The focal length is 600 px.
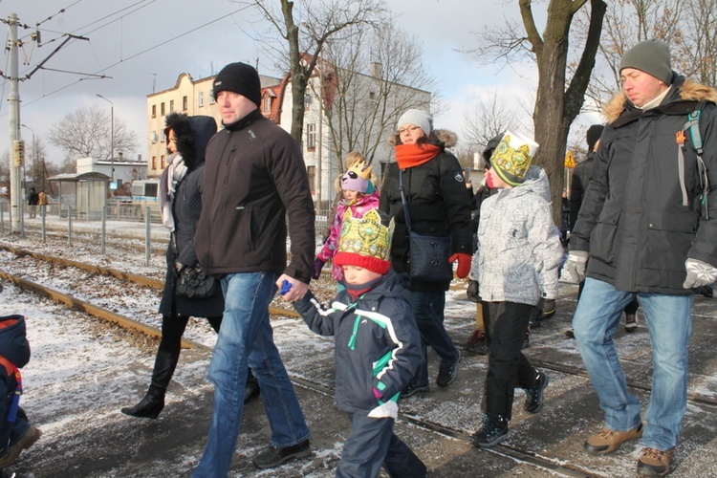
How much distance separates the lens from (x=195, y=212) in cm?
377

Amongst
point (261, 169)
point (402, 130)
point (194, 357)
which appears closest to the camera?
point (261, 169)

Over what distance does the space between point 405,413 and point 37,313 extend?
573 centimetres

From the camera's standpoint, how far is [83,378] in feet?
15.4

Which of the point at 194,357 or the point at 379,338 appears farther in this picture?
the point at 194,357

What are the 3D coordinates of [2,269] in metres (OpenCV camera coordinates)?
(-7.03, 0.59, 11.76)

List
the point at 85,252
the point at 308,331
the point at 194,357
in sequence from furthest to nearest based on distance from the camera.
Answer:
the point at 85,252 → the point at 308,331 → the point at 194,357

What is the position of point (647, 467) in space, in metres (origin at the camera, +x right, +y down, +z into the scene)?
(1.45, 1.14, 2.99)

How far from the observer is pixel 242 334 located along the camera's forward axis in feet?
9.56

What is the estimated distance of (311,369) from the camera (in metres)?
4.79

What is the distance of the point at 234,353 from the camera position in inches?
114

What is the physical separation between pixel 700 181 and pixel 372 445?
2028 mm

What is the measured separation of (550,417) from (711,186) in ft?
5.75

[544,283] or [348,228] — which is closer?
[348,228]

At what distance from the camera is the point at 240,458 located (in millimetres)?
3244

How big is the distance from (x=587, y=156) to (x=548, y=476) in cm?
418

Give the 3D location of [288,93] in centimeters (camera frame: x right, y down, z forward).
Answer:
(-524, -1087, 4444)

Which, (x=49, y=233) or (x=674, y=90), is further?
(x=49, y=233)

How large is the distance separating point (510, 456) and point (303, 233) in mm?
1658

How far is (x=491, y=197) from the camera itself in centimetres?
371

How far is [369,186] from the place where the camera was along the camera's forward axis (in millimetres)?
4855

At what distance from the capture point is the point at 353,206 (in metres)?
4.85

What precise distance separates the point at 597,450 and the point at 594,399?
0.96m
